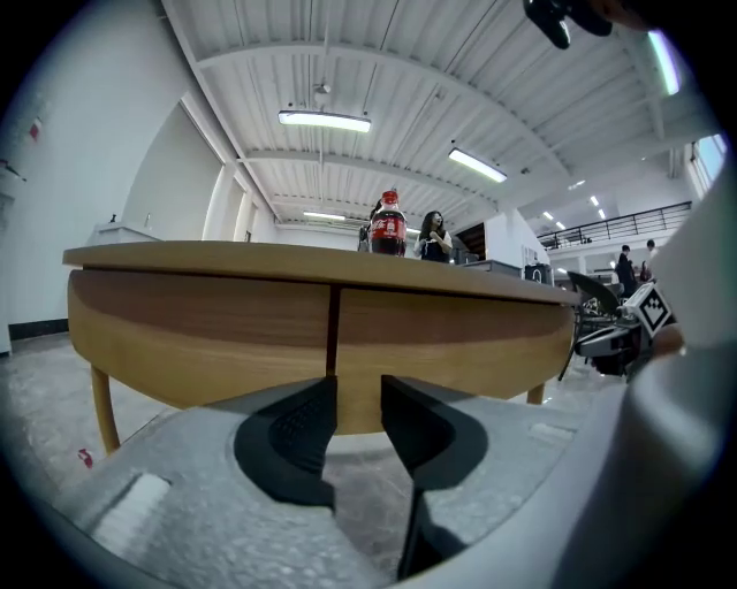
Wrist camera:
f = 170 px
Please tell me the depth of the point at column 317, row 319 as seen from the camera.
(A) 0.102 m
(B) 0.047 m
A
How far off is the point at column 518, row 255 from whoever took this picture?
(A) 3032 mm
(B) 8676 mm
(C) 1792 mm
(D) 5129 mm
A
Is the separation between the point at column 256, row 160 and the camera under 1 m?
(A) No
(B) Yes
A
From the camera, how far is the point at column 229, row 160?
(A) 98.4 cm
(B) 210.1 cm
B
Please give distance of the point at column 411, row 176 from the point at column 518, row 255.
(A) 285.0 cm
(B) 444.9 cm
A
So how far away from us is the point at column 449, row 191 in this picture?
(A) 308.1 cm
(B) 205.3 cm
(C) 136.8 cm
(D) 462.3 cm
A
